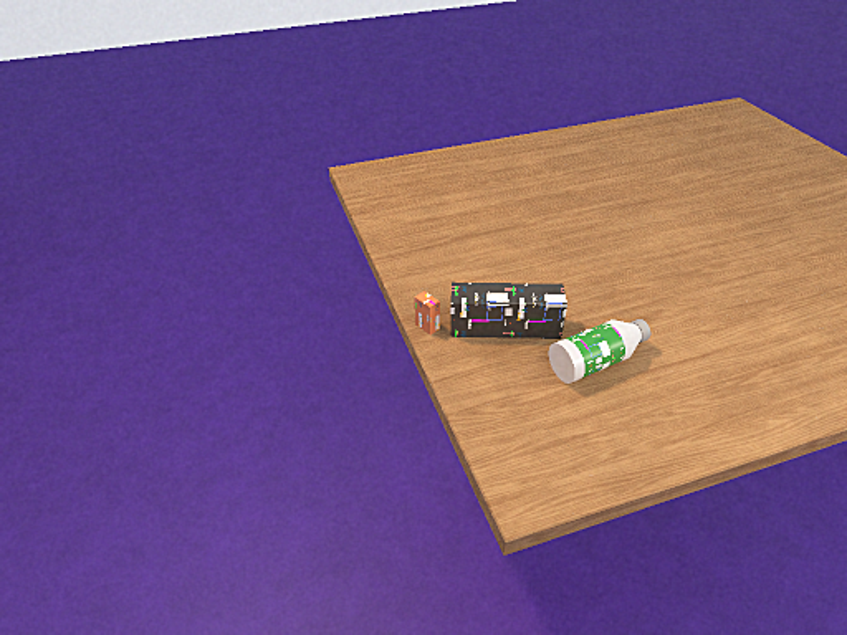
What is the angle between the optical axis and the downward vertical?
~49 deg

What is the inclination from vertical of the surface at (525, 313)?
~1 deg

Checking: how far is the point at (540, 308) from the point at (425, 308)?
~15.1 cm

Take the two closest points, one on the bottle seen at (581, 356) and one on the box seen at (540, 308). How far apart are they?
~3.0 cm

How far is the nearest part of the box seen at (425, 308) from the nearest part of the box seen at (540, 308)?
~1.5 cm

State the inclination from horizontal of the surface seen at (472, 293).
~0 deg

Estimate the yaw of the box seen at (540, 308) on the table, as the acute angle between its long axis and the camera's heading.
~87 deg

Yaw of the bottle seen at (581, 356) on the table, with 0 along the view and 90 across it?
~63 deg

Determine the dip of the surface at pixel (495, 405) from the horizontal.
~0 deg

